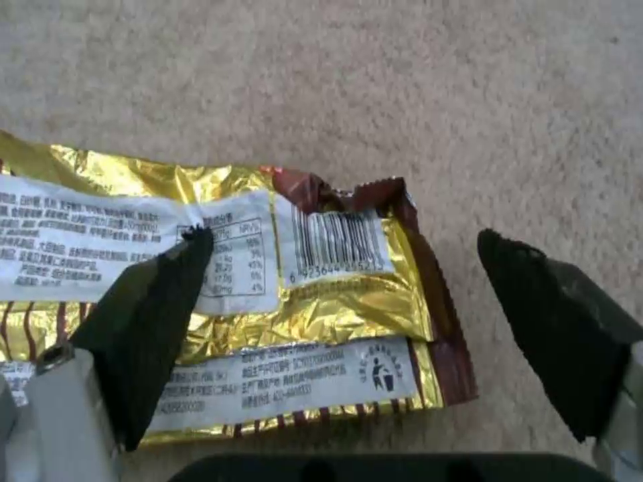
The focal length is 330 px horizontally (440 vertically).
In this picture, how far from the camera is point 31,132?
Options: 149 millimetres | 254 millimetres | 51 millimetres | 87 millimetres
149 millimetres

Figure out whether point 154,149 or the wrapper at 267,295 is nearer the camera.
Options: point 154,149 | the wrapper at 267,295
the wrapper at 267,295

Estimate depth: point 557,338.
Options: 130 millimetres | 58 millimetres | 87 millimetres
87 millimetres

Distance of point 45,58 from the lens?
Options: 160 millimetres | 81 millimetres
160 millimetres

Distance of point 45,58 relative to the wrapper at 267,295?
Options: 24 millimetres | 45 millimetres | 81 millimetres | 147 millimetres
147 millimetres

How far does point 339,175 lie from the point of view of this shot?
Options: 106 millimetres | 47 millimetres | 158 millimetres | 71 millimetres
158 millimetres

